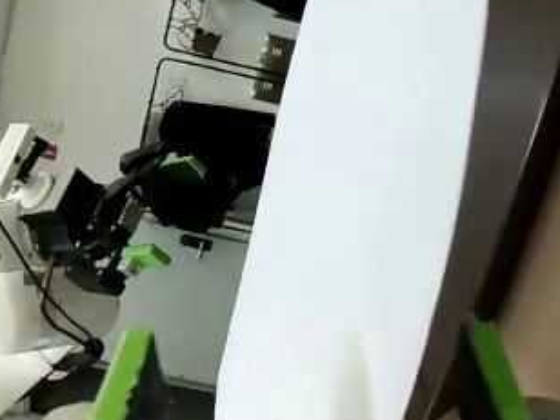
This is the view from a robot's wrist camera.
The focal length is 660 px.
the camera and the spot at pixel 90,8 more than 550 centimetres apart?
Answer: no
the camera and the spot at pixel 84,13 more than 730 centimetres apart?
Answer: no
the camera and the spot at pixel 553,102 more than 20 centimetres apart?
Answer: yes
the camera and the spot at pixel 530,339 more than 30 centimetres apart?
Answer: yes
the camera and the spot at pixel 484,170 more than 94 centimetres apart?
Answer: no
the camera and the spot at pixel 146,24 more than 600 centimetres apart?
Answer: no
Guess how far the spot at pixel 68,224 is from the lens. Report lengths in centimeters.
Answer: roughly 58.6 centimetres
